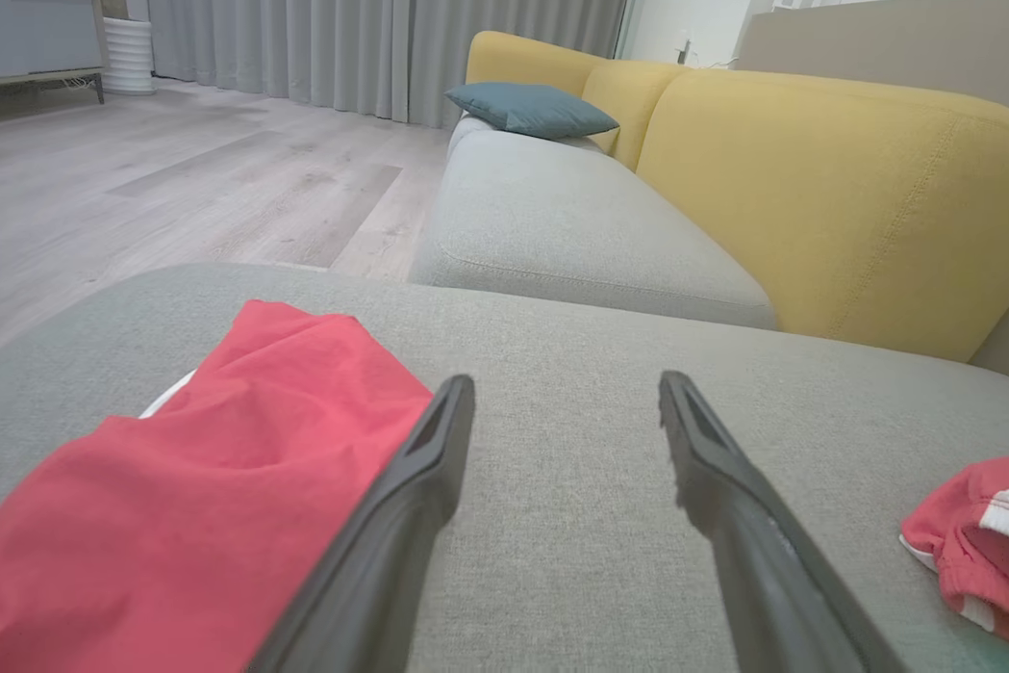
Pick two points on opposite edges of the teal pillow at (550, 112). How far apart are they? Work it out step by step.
Physical span ~ 63.1 cm
Edge pixels: (448, 92), (616, 126)
Span in the image = sqrt((616 - 448)**2 + (126 - 92)**2) = 171 px
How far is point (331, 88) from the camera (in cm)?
318.4
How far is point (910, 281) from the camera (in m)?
0.647
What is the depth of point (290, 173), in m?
1.807
